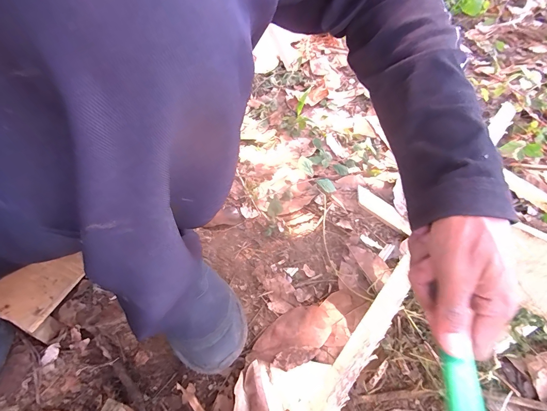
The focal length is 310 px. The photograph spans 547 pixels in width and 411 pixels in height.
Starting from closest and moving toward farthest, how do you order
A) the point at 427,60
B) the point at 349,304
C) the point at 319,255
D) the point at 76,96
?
the point at 76,96
the point at 427,60
the point at 349,304
the point at 319,255

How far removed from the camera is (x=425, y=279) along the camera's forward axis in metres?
0.245

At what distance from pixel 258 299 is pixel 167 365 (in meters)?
0.149

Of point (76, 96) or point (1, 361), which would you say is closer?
point (76, 96)

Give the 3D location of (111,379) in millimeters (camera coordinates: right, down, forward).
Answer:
(-208, 224, 399)

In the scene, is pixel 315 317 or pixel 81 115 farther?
pixel 315 317

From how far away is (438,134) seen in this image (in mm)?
255

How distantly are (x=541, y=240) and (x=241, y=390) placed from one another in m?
0.396

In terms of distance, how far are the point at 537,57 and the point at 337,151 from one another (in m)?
0.726

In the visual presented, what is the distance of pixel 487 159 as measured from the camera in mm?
230

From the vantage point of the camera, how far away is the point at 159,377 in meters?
0.405

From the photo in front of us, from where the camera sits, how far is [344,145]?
2.286 feet

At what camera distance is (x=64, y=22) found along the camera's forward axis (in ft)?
0.272

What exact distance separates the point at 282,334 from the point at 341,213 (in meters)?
0.243

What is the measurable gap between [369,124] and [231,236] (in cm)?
41.9

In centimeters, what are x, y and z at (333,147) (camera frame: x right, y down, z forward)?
(13.2, -12.7, 68.1)

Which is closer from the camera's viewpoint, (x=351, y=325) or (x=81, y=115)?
(x=81, y=115)

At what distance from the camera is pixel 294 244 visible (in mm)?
537

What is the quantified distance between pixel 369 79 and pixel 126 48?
27.6 cm

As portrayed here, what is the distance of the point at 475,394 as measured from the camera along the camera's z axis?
0.678ft

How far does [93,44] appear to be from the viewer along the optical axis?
88 mm

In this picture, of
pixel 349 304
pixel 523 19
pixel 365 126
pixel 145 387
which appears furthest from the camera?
pixel 523 19

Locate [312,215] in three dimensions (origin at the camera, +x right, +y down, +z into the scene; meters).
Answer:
(0.072, 0.018, 0.571)
